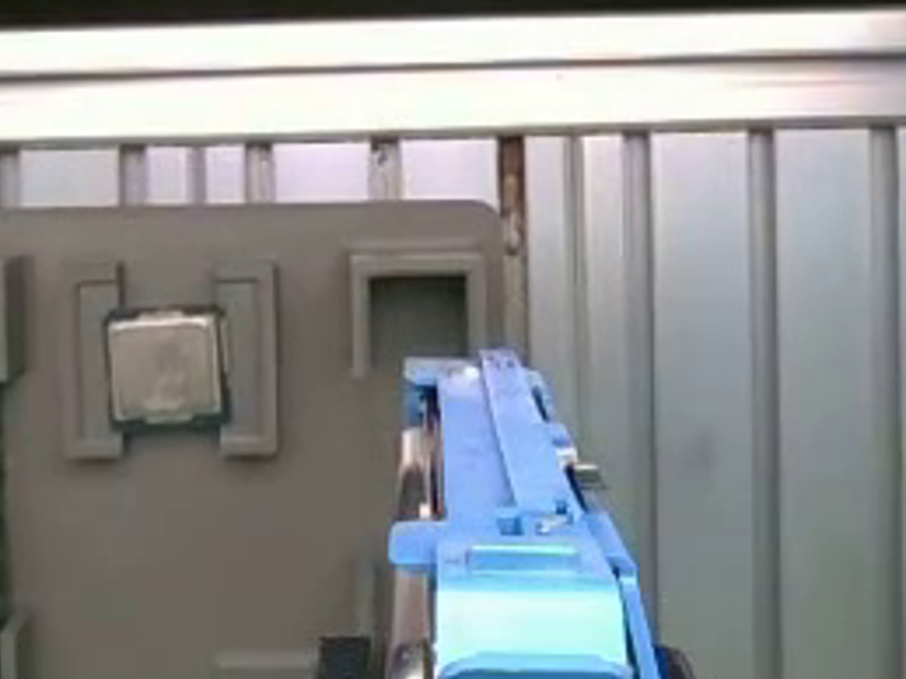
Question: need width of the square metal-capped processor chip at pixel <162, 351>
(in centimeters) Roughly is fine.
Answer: 3 cm

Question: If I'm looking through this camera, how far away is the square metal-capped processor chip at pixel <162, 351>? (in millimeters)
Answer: 417 mm

